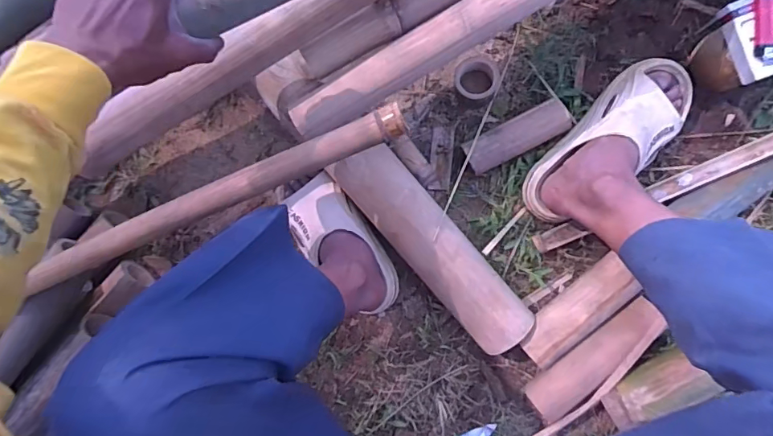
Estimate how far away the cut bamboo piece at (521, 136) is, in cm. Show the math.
Edge pixels: (469, 161), (568, 111)
Physical size ≈ 16.3 cm
Size in the image = √((568 - 469)² + (161 - 111)²) = 111 px
Focal length ≈ 470 px
Distance = focal length · physical size / size in the image = 470 · 16.3 / 111 = 69.0 cm
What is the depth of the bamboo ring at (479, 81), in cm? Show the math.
Edge pixels: (454, 77), (499, 77)
Physical size ≈ 6.8 cm
Size in the image = 499 - 454 = 45 px
Distance = focal length · physical size / size in the image = 470 · 6.8 / 45 = 71.0 cm
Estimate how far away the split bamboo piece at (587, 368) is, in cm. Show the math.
Edge pixels: (536, 409), (660, 313)
Physical size ≈ 21.9 cm
Size in the image = √((660 - 536)² + (409 - 313)²) = 157 px
Distance = focal length · physical size / size in the image = 470 · 21.9 / 157 = 65.6 cm
